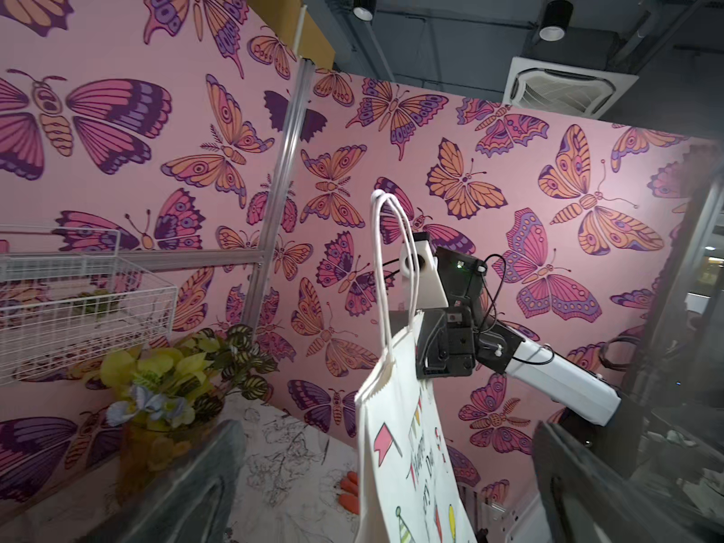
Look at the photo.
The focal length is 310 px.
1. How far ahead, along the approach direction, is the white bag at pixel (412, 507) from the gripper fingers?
Something like 0.032 m.
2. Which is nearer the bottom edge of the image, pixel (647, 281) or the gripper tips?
The gripper tips are closer to the bottom edge than pixel (647, 281).
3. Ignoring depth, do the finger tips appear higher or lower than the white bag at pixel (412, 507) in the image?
The finger tips are higher in the image.
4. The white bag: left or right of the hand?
I'd say right.
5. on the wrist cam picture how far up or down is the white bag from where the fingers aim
0.100 m down relative to the gripper axis.
